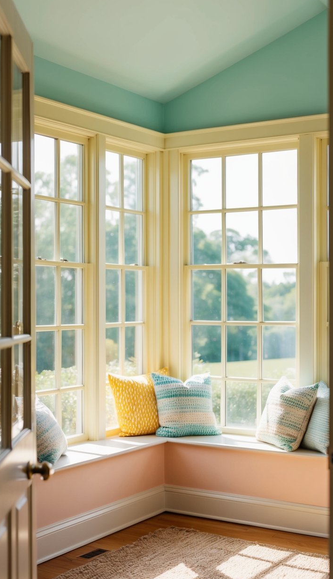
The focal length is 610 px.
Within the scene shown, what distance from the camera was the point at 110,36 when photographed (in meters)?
3.88

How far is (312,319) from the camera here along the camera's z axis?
13.7 feet

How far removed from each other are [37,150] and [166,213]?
125 centimetres

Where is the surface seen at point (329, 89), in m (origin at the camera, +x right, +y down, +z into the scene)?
(0.42, -0.52, 1.61)

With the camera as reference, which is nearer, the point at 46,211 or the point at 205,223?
the point at 46,211

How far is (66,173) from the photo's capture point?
407cm

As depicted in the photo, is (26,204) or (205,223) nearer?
(26,204)

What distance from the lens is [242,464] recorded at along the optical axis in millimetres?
4051

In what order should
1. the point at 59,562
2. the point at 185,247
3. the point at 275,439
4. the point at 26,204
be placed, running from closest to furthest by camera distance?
the point at 26,204 → the point at 59,562 → the point at 275,439 → the point at 185,247

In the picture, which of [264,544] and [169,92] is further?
[169,92]

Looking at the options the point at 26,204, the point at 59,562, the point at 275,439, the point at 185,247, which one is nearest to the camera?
the point at 26,204

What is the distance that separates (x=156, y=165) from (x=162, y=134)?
0.80ft

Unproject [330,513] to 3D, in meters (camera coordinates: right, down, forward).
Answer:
(0.43, 0.59, 1.62)

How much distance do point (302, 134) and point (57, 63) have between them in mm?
1691

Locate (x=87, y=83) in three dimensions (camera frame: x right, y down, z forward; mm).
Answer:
(-526, -1374, 4127)

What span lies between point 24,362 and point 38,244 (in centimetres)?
209

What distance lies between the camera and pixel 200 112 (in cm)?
464

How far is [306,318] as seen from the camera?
4.18 meters

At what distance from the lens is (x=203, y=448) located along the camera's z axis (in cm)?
416

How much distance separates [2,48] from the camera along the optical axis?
64.4 inches

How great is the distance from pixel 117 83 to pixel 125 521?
297 cm

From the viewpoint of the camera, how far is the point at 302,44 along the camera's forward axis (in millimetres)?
4228

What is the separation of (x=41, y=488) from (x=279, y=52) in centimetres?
326
